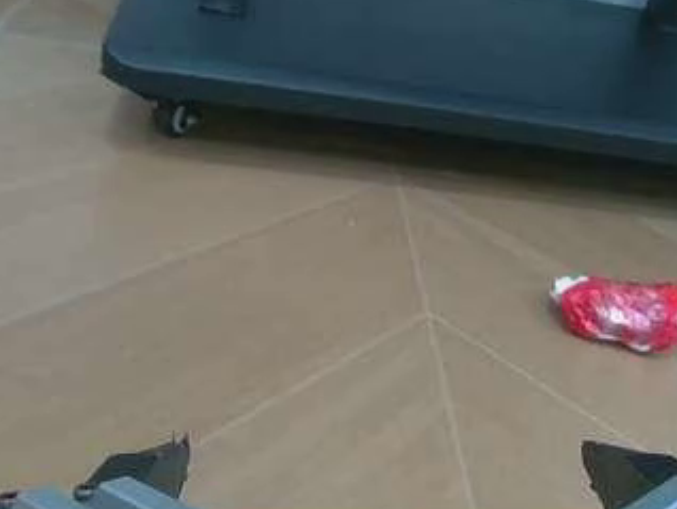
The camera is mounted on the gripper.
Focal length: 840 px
How far back is the surface at 9,109 relative to the surface at 505,294, as seen by the camera? (Unit: m) Digits only.
Answer: 0.105
Along the viewing direction, how far away is the surface at 154,218? (Unit: m) Digits only.
Answer: 0.594
How far off is the surface at 109,444 from the surface at 284,463? (Unit: m) Digits only.
Answer: 0.087
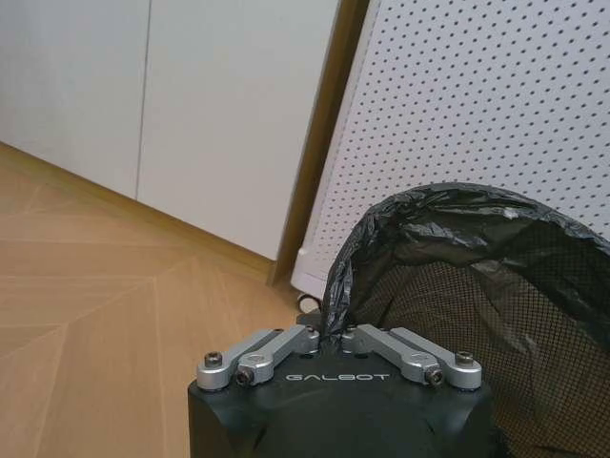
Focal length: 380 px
How far back is the surface at 265,111 relative to the surface at 3,317, as seen by the camera? (Unit: m) Digits only.
Answer: 0.150
Along the viewing direction, how far away is the surface at 16,69? (Unit: m) Digits only.
Answer: 0.934
How far off is the surface at 173,362 from the surface at 290,181? (Unit: m) Digits only.
Answer: 0.393
